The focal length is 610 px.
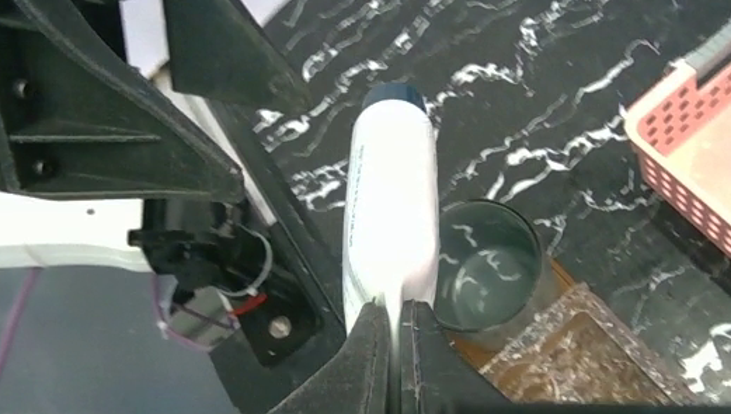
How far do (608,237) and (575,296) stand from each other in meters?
0.133

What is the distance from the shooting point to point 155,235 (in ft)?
1.550

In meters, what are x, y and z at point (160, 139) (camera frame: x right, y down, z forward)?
(-0.073, -0.024, 0.225)

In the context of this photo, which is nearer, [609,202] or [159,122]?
[159,122]

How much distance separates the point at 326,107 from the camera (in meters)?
0.643

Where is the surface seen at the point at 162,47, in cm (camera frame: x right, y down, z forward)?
(-24.1, -19.0, 75.2)

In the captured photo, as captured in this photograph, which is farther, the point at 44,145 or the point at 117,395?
the point at 117,395

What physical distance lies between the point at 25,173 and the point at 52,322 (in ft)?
1.769

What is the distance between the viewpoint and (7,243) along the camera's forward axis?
0.463 m

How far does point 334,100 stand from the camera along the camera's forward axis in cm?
64.2

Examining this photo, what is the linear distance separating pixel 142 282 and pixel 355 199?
536 millimetres

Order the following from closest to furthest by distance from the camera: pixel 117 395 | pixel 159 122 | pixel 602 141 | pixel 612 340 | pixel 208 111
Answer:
pixel 159 122, pixel 612 340, pixel 602 141, pixel 117 395, pixel 208 111

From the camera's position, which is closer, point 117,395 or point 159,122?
point 159,122

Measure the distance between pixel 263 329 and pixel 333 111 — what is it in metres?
0.231

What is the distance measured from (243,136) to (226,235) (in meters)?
0.208

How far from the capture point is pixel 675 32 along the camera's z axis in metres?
0.509

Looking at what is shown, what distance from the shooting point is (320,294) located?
56.1 cm

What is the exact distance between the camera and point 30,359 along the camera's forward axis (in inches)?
27.03

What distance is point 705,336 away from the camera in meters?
0.410

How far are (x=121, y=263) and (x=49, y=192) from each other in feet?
0.904

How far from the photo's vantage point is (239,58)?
0.306 meters

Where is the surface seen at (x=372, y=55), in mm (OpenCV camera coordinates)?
(9, -157, 644)

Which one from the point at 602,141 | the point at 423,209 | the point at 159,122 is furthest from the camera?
the point at 602,141
